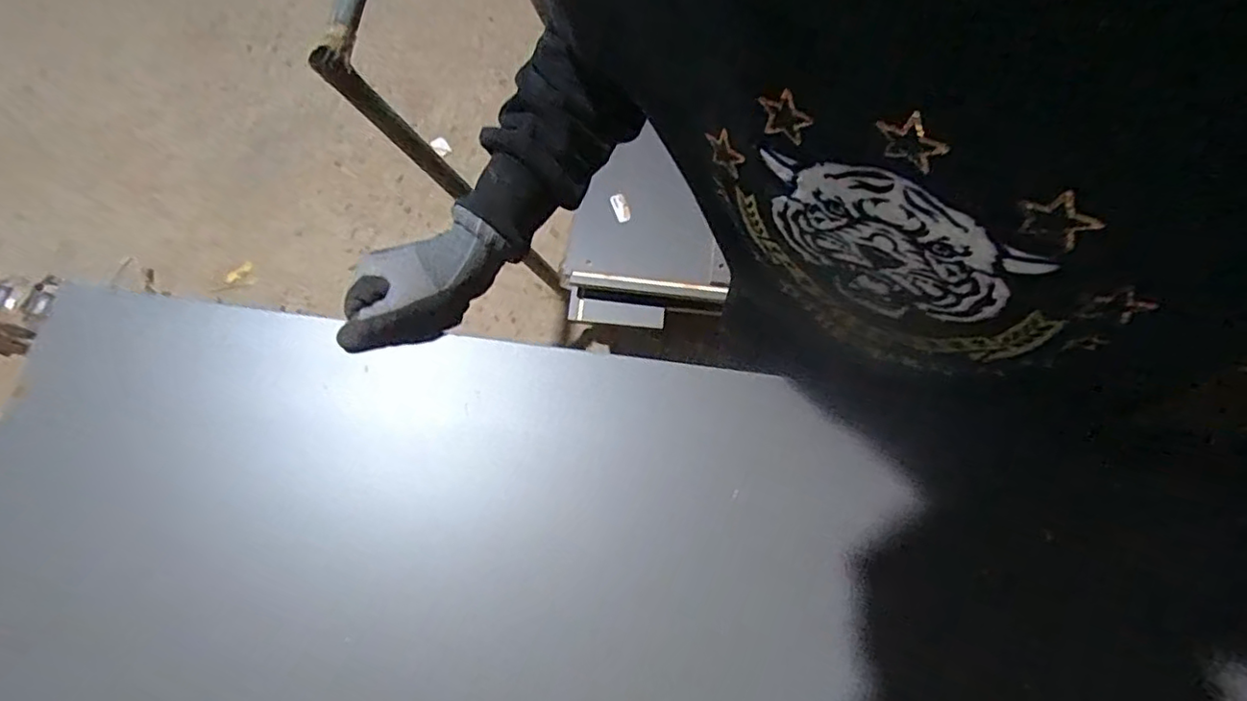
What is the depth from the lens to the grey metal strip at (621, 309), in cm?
128.0
